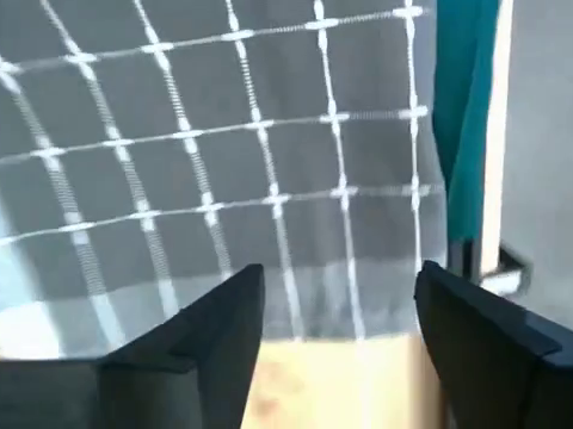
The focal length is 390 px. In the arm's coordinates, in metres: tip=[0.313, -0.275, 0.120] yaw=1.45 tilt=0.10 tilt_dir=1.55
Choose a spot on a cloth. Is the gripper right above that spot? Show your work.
Cloth: at (196, 136)
Spot straight below the gripper: (304, 176)
Error right in the image ≈ -0.059 m
Error up in the image ≈ 0.023 m
Image right, in the arm's axes = (cos(yaw), sin(yaw)) = (cos(1.45), sin(1.45)) = (0.121, 0.993)
Image up, in the arm's axes = (-sin(yaw), cos(yaw)) = (-0.993, 0.121)
Move = error right * image right + error up * image up = -0.059 * (0.121, 0.993) + 0.023 * (-0.993, 0.121) = (-0.030, -0.056) m
Target = tip + move = (0.313, -0.275) + (-0.030, -0.056) = (0.283, -0.331) m
Length of the move = sqrt((-0.030)^2 + (-0.056)^2) = 0.064 m
Lined up (within 0.02 m)? 0.064 >= 0.02, so no
